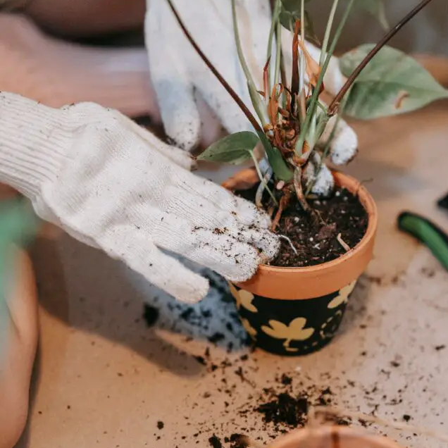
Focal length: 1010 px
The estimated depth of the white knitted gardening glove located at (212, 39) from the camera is 72 centimetres.
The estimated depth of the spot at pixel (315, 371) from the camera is 69 centimetres.
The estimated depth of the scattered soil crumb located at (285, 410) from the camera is 66 centimetres.
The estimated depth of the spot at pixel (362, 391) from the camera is 67 centimetres.
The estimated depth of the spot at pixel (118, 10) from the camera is 85 centimetres.
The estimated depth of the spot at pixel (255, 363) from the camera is 70 centimetres.
